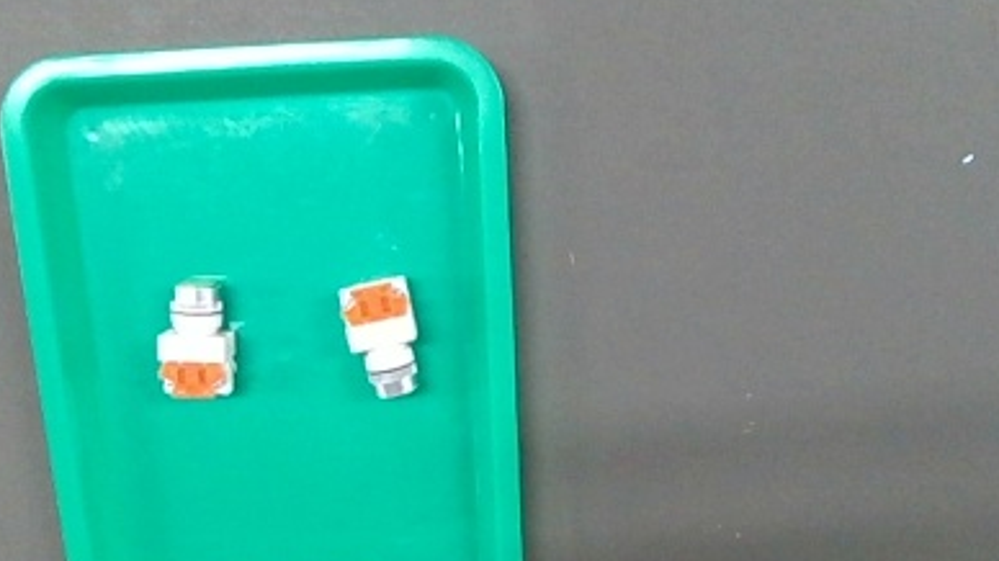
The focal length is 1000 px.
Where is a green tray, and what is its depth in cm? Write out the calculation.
Position in the image: (302, 505)
Opposite edges: (34, 354), (512, 331)
Size in pixels = sqrt((512 - 34)^2 + (354 - 331)^2) = 479 px
True size: about 26.4 cm
Depth = focal length * true size / size in pixels = 1000 * 26.4 / 479 = 55.1 cm
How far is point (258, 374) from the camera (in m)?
0.580
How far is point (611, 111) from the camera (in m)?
0.546
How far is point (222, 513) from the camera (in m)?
0.599
